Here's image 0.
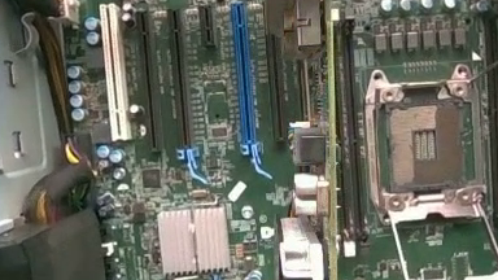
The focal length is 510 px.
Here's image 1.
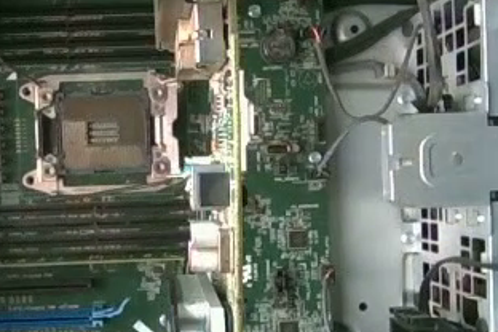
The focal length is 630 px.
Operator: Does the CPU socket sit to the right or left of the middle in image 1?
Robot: left
